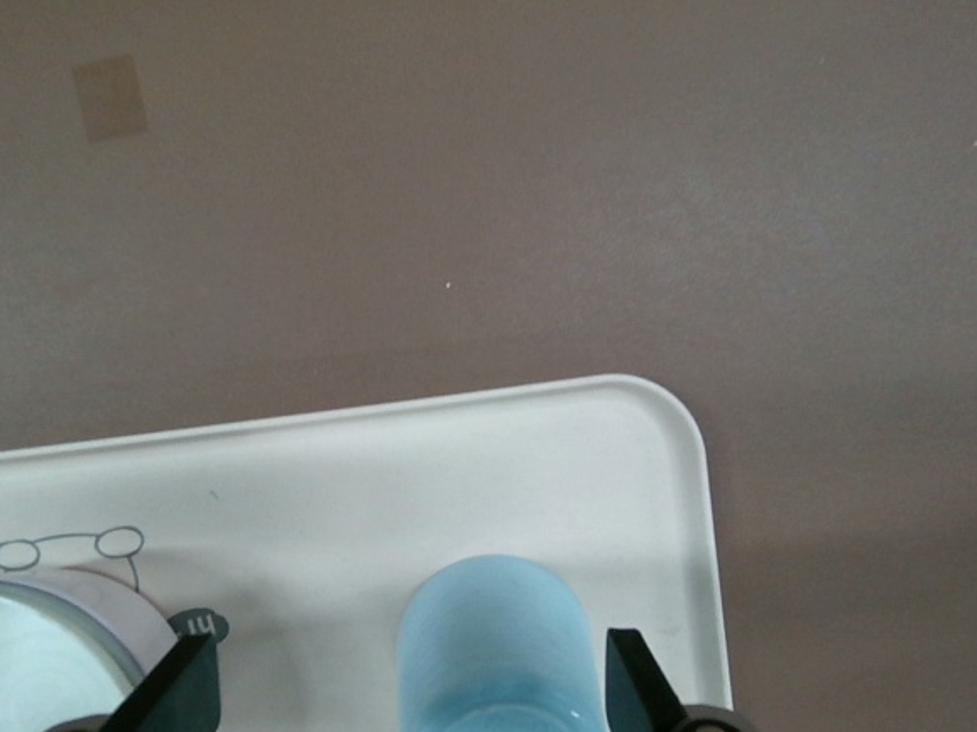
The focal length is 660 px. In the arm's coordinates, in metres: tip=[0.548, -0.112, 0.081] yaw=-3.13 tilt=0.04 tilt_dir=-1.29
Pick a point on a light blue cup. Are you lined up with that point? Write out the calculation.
Light blue cup: at (501, 668)
Spot straight below the gripper: (432, 546)
Gap right in the image ≈ 0.022 m
Gap up in the image ≈ -0.009 m
Image right, in the arm's axes = (cos(yaw), sin(yaw)) = (cos(-3.13), sin(-3.13)) = (-1.000, -0.012)
Image up, in the arm's axes = (-sin(yaw), cos(yaw)) = (0.012, -1.000)
Move = gap right × image right + gap up × image up = 0.022 × (-1.000, -0.012) + (-0.009) × (0.012, -1.000) = (-0.022, 0.009) m
Goal = tip + move = (0.548, -0.112) + (-0.022, 0.009) = (0.526, -0.103) m
Distance to move = √((-0.022)² + 0.009²) = 0.024 m
Lined up (within 0.02 m)? 0.024 ≥ 0.02, so no
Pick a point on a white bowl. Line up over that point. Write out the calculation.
White bowl: at (12, 668)
Spot straight below the gripper: (432, 546)
Gap right in the image ≈ -0.152 m
Gap up in the image ≈ -0.037 m
Image right, in the arm's axes = (cos(yaw), sin(yaw)) = (cos(-3.13), sin(-3.13)) = (-1.000, -0.012)
Image up, in the arm's axes = (-sin(yaw), cos(yaw)) = (0.012, -1.000)
Move = gap right × image right + gap up × image up = -0.152 × (-1.000, -0.012) + (-0.037) × (0.012, -1.000) = (0.152, 0.039) m
Goal = tip + move = (0.548, -0.112) + (0.152, 0.039) = (0.700, -0.073) m
Distance to move = √(0.152² + 0.039²) = 0.157 m
Already lined up (within 0.02 m)? 0.157 ≥ 0.02, so no
